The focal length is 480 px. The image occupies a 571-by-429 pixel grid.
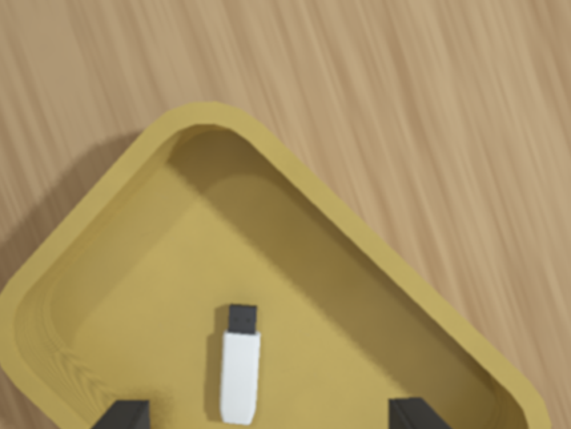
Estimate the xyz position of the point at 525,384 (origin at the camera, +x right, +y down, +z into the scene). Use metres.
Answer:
(0.087, 0.062, 0.184)

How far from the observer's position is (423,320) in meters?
0.213

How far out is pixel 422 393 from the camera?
217mm

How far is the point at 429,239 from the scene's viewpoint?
0.698 ft

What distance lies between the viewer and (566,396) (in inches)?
8.63

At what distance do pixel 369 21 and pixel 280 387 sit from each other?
0.532 ft

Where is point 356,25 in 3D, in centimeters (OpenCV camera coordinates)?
(2.9, -7.9, 20.4)

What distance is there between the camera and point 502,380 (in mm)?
184

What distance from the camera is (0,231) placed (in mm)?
215

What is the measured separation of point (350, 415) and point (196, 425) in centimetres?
7.0

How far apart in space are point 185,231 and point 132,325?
0.050m

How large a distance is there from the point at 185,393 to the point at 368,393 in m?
0.082

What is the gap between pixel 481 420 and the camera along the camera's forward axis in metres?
0.218

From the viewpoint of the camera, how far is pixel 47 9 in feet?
0.672

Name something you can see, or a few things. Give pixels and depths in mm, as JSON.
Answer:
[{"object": "USB stick", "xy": [240, 365], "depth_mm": 208}, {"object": "tray", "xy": [317, 327], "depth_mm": 214}]
